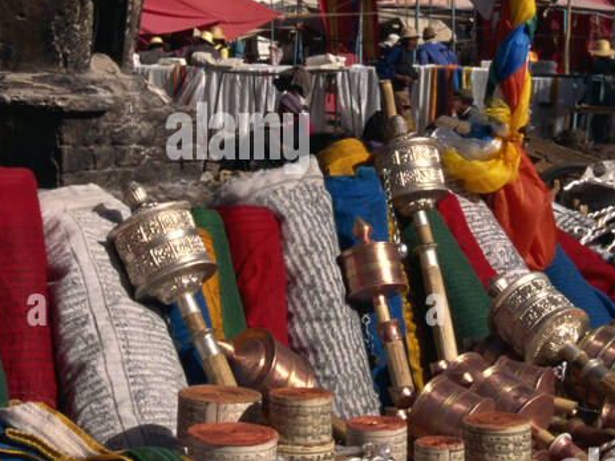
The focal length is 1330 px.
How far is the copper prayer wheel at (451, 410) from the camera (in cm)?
401.6
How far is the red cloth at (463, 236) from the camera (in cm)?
552.3
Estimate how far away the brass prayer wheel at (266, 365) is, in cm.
422.3
